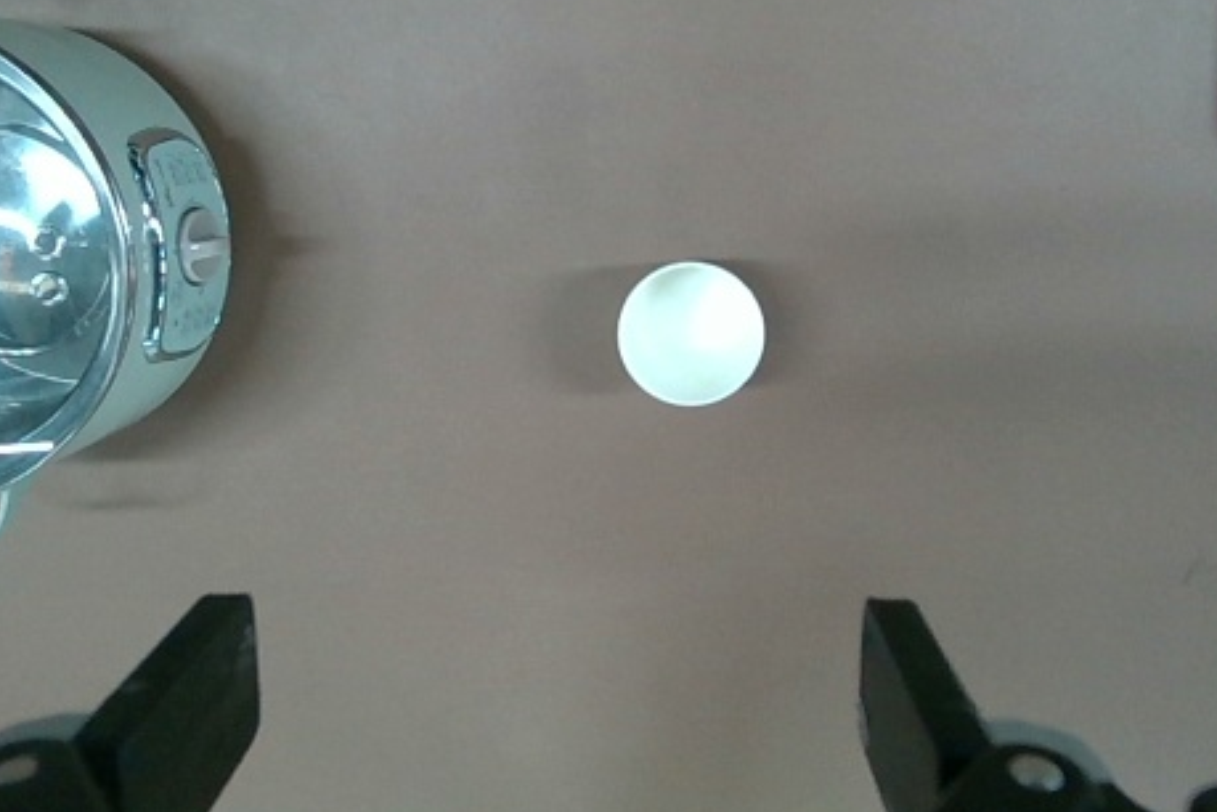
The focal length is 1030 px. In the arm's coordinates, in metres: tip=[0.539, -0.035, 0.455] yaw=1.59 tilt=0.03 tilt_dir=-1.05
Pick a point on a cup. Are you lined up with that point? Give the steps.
Cup: at (688, 333)
Spot straight below the gripper: (625, 291)
Gap right in the picture ≈ 0.036 m
Gap up in the picture ≈ -0.019 m
Picture right, in the arm's axes = (cos(yaw), sin(yaw)) = (cos(1.59), sin(1.59)) = (-0.019, 1.000)
Picture up, in the arm's axes = (-sin(yaw), cos(yaw)) = (-1.000, -0.019)
Move = gap right · picture right + gap up · picture up = 0.036 · (-0.019, 1.000) + (-0.019) · (-1.000, -0.019) = (0.018, 0.036) m
Goal = tip + move = (0.539, -0.035) + (0.018, 0.036) = (0.557, 0.001) m
Length of the move = √(0.018² + 0.036²) = 0.040 m
Lined up (within 0.02 m)? 0.040 ≥ 0.02, so no
